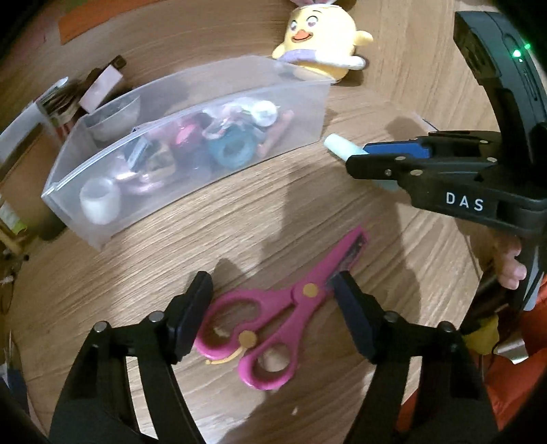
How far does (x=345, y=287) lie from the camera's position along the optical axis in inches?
3.78

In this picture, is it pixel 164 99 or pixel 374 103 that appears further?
pixel 374 103

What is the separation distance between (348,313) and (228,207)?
0.119 m

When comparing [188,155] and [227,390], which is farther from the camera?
[188,155]

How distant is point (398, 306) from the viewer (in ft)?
0.377

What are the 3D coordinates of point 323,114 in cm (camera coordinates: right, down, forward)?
(5.2, -11.0, 19.1)

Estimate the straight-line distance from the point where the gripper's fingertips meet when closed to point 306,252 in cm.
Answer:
2.9

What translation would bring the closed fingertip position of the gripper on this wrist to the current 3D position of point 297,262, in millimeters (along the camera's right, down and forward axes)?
(17, -8, 7)

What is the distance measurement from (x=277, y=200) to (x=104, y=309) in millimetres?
167

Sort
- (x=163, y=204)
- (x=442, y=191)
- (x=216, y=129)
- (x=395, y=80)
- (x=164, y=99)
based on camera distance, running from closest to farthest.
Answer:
1. (x=442, y=191)
2. (x=216, y=129)
3. (x=163, y=204)
4. (x=164, y=99)
5. (x=395, y=80)

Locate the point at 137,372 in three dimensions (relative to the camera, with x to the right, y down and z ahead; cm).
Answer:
(-8.9, 9.9, 8.9)

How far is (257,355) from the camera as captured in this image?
0.330ft

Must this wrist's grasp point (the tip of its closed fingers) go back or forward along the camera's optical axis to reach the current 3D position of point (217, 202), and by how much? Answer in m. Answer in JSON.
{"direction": "forward", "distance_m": 0.038}

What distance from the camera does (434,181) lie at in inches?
2.87

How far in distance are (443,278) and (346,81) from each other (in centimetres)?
43.6

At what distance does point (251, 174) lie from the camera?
188 millimetres

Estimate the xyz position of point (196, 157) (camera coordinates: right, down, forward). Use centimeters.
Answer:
(-5.9, -4.9, 15.0)

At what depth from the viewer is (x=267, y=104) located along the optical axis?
147 mm

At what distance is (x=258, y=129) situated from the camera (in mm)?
164

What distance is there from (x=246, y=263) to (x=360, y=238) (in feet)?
0.271

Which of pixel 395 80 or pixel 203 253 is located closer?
pixel 203 253

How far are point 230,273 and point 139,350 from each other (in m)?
0.084

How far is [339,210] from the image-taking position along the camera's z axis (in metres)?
0.162

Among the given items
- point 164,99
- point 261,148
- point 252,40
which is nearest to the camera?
point 261,148

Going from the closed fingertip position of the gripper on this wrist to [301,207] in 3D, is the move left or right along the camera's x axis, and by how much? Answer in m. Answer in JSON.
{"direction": "right", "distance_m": 0.022}

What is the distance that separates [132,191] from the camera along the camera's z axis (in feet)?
0.436

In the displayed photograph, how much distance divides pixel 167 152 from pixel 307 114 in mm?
129
